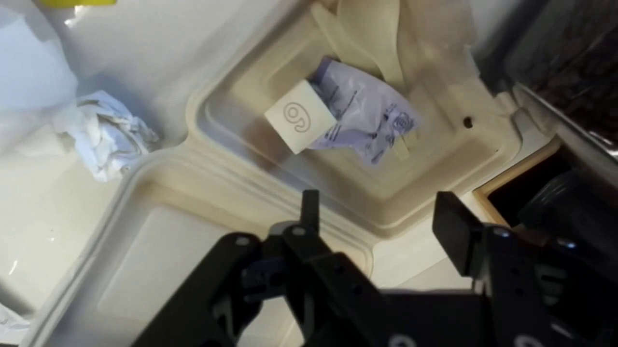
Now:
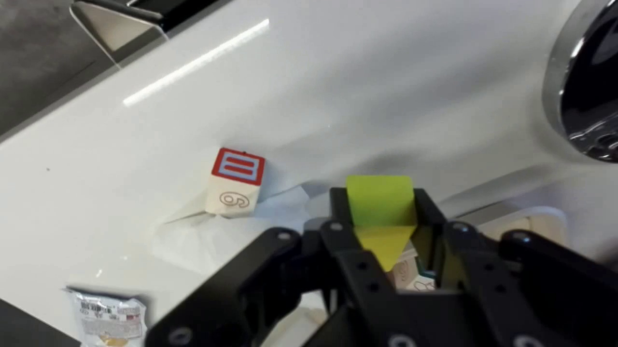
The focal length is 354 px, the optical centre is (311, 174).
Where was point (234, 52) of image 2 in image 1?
out of view
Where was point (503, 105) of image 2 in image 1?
out of view
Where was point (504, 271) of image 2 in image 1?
on the gripper
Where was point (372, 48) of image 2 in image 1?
out of view
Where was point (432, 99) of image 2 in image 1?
out of view
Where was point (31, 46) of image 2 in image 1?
out of view
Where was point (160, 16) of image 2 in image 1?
out of view
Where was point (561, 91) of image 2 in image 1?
out of view
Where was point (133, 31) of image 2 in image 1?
out of view
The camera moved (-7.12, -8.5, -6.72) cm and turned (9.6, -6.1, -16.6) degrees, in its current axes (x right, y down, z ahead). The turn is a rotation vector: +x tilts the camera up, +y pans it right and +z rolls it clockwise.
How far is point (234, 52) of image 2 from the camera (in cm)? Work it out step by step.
Match in image 1: out of view, so can't triangulate
Estimated depth ≈ 18.6 cm
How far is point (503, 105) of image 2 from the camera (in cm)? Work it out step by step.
Match in image 1: out of view, so can't triangulate
Estimated depth ≈ 20.6 cm
